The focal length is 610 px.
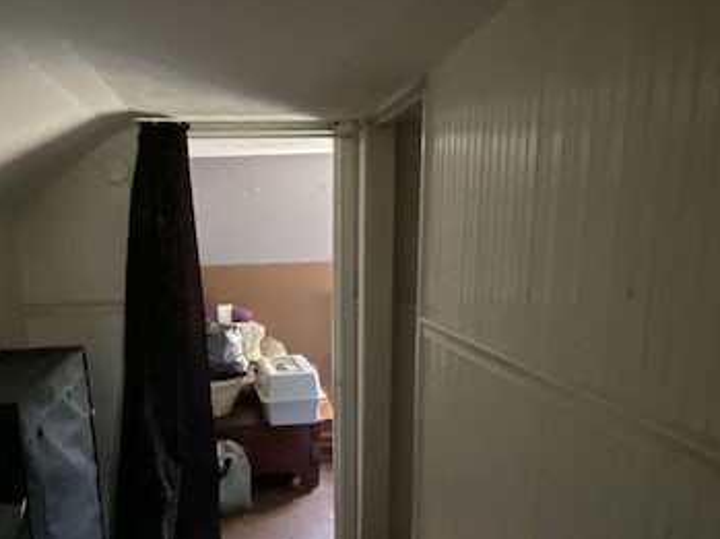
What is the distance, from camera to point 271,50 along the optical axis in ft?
4.67

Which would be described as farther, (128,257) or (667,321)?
(128,257)

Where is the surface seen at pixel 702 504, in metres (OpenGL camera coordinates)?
(0.40, -0.29, -0.77)

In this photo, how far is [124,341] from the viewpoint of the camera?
244 cm

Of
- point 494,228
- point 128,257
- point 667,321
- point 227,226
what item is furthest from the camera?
point 227,226

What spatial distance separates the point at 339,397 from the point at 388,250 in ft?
2.28

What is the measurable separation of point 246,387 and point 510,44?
115 inches

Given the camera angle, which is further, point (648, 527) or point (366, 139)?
point (366, 139)

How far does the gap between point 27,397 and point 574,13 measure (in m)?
1.44

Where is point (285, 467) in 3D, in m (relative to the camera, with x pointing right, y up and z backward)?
(-0.45, -1.18, -3.46)

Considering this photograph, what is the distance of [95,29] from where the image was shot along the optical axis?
1.22 m

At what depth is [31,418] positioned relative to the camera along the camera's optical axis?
1418 mm

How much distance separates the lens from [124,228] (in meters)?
2.54

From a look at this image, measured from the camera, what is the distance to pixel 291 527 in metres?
3.03

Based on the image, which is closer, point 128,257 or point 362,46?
point 362,46

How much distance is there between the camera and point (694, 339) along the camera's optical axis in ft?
2.62

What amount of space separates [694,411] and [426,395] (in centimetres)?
105

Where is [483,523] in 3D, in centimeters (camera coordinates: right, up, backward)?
(28, -59, -140)

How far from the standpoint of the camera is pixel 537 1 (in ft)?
3.82

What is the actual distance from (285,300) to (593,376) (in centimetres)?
402

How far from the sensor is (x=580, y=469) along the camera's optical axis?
3.34 ft

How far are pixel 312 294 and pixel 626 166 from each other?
4.09m

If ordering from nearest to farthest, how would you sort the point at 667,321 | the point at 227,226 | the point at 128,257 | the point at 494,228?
the point at 667,321
the point at 494,228
the point at 128,257
the point at 227,226
